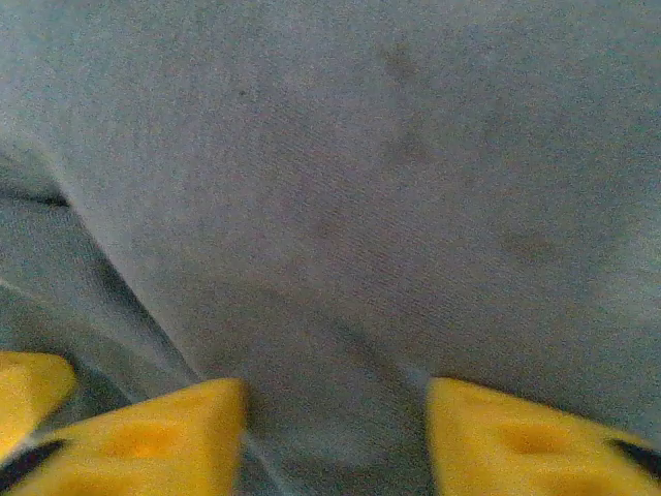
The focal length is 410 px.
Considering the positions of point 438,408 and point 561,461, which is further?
point 438,408

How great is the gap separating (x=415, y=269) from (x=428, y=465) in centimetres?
5.0

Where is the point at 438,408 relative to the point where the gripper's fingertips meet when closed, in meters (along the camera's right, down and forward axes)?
(0.021, -0.001, -0.009)

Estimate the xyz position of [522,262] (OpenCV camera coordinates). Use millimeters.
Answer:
(36, 4, 77)

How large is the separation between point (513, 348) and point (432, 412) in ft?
0.079

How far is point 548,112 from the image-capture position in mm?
71

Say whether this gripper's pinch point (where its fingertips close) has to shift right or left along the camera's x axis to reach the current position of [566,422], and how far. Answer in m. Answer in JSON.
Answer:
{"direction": "right", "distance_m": 0.040}

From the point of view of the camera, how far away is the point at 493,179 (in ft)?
0.249

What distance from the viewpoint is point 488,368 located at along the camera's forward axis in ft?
0.272

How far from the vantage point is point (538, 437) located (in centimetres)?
7.1

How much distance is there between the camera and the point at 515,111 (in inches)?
2.86

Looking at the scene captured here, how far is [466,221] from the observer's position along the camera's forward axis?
78 millimetres

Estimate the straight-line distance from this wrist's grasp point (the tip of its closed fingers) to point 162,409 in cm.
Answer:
3.8

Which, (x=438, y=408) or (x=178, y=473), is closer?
(x=178, y=473)

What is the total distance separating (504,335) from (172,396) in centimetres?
6.7

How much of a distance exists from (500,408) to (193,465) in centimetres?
5.4

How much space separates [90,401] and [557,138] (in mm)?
151

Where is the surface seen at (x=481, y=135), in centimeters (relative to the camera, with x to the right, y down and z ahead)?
(2.7, -2.0, 7.5)

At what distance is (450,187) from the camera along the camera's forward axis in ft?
0.255

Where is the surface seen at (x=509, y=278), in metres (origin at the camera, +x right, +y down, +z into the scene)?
(0.034, 0.007, 0.078)

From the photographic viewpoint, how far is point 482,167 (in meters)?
0.076

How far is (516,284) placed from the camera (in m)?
0.078

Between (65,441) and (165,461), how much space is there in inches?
0.74
